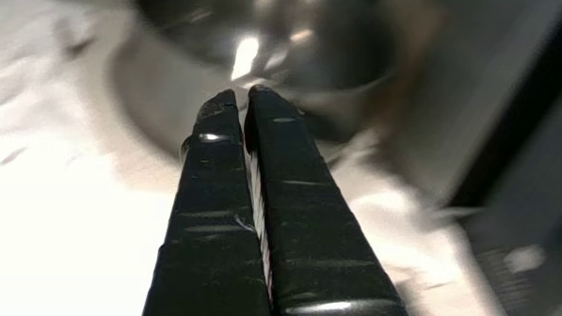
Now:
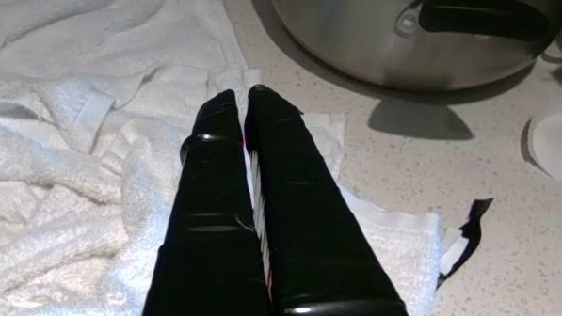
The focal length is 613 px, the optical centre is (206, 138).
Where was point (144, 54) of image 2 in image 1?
[4, 135]
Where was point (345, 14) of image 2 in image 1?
[188, 110]
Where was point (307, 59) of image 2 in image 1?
[156, 144]
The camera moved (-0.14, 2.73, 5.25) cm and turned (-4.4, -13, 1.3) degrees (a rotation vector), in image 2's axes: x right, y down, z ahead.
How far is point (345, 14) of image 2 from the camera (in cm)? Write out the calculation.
Match in image 1: (188, 110)
Lens distortion: small
Without the rotation = (188, 110) rotated by (4.4, 13, -1.3) degrees = (328, 60)
Shift in y = 60 - 14 = 46 px
Pixels from centre = 60 - 138 = -78 px
Depth = (focal length × move down - pixels from centre × move ahead) / shift = (613 × 2.73 - (-78) × 5.25) / 46 = (1673.49 - (-409.5)) / 46 = 2082.99 / 46 = 45.3 cm
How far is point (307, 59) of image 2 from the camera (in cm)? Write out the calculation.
Match in image 1: (156, 144)
Lens distortion: small
Without the rotation = (156, 144) rotated by (4.4, 13, -1.3) degrees = (296, 96)
Shift in y = 96 - 59 = 37 px
Pixels from centre = 96 - 138 = -42 px
Depth = (focal length × move down - pixels from centre × move ahead) / shift = (613 × 2.73 - (-42) × 5.25) / 37 = (1673.49 - (-220.5)) / 37 = 1893.99 / 37 = 51.2 cm
